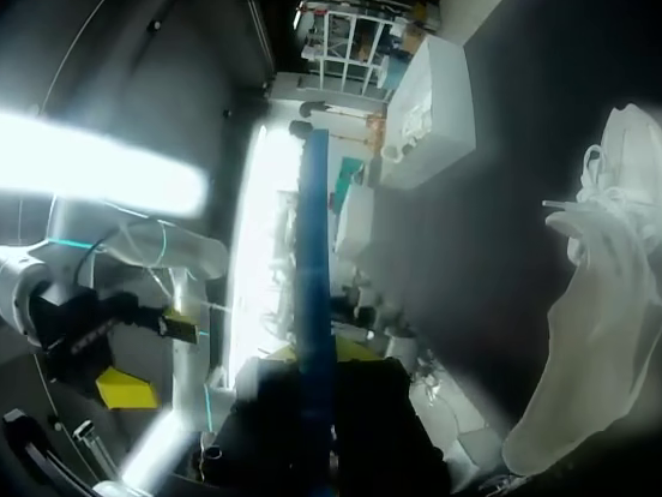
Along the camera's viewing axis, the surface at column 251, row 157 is 4.61 metres out.
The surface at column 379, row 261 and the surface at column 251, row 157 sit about 4.40 metres from each other.
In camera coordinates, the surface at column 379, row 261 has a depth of 1.03 metres.
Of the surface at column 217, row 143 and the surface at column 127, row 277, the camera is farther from the surface at column 217, row 143.
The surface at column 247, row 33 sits 3.16 metres from the camera.
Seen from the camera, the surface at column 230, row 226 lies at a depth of 4.64 metres.
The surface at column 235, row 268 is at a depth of 4.60 metres.
